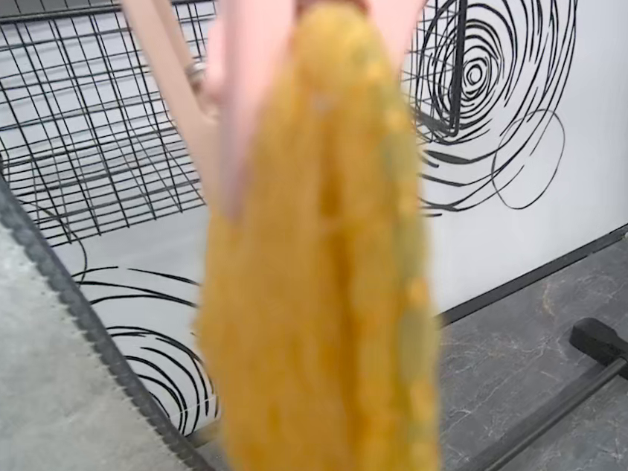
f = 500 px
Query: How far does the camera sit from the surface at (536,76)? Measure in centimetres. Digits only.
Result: 59.1
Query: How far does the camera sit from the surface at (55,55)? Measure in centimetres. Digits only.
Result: 37.1
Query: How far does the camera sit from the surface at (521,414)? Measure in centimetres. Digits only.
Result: 46.2
